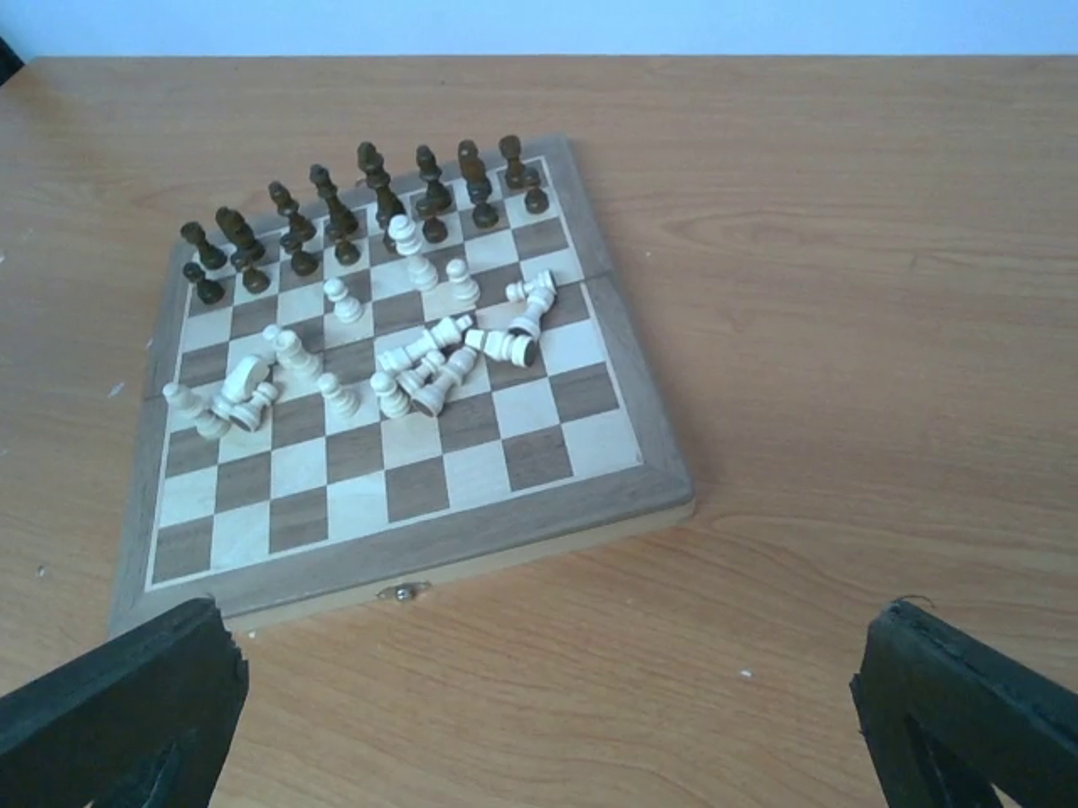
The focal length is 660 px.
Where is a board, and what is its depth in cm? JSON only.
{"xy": [315, 512], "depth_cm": 32.6}
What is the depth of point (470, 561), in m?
0.303
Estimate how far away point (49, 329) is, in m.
0.476
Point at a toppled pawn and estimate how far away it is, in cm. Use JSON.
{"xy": [458, 366], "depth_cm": 34.6}
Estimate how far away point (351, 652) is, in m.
0.312
